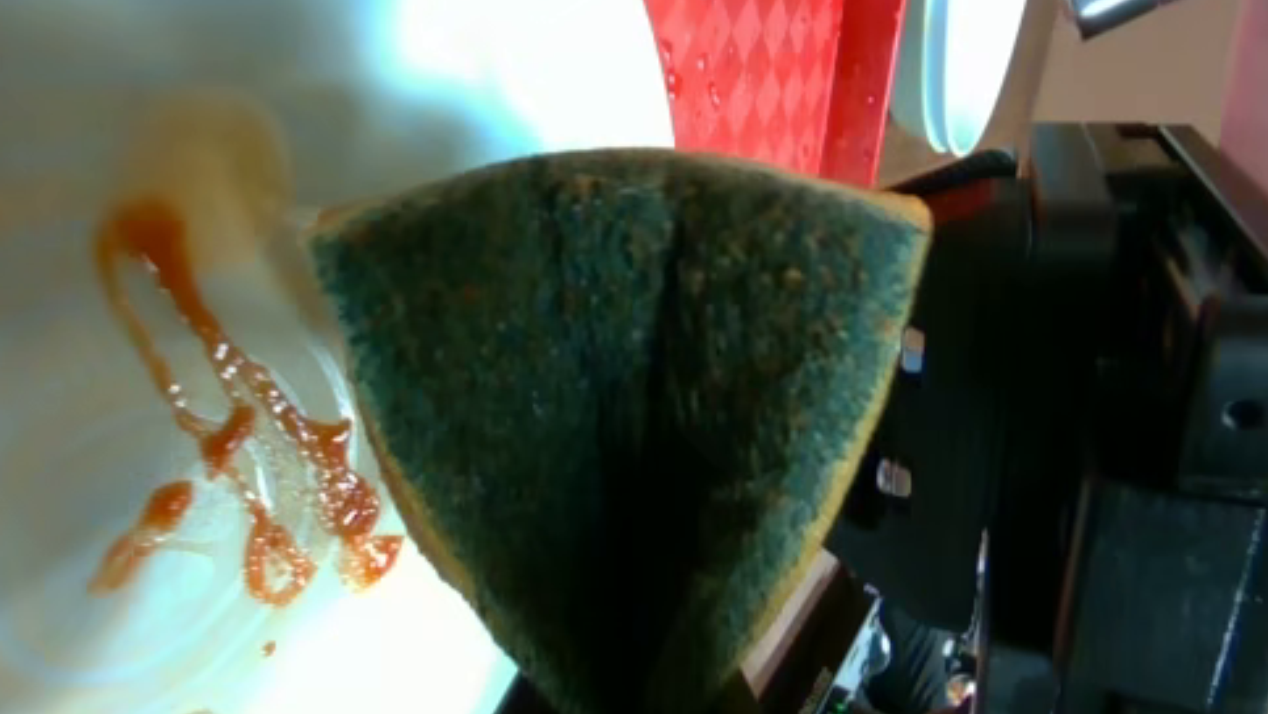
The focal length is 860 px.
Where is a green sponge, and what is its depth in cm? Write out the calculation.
Pixel: (623, 308)
Opposite edges: (356, 383), (836, 507)
Span in pixels = √((836 − 356)² + (507 − 383)²) = 496 px
Actual span ≈ 3.9 cm
Depth = focal length × actual span ÷ span in pixels = 860 × 3.9 ÷ 496 = 6.8 cm
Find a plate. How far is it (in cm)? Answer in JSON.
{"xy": [384, 32], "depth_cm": 11.0}
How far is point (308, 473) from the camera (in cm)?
11.9
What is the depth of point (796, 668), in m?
0.434
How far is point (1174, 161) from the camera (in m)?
0.115
